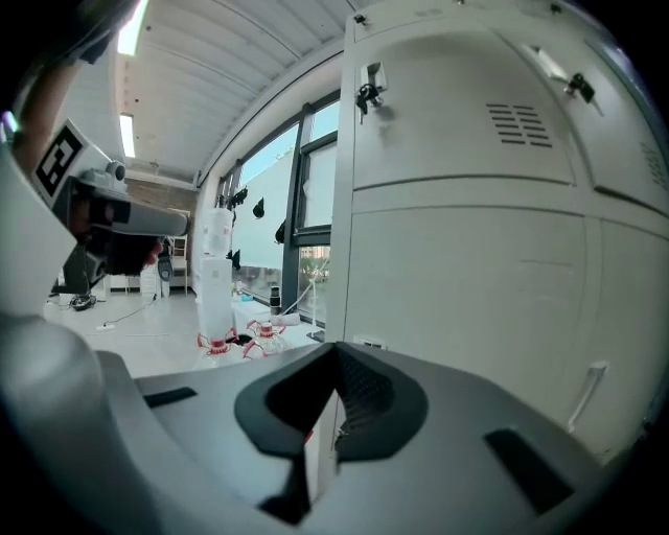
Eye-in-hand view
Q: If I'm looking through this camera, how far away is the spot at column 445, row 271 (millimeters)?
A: 129 millimeters
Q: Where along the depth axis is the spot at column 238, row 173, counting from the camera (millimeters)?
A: 2199 millimeters
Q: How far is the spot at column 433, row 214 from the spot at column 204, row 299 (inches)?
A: 62.4 inches
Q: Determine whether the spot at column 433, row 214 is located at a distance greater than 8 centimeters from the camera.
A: yes
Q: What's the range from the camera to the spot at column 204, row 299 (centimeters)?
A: 110.8 centimeters
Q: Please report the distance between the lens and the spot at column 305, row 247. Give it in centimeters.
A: 125.9 centimeters
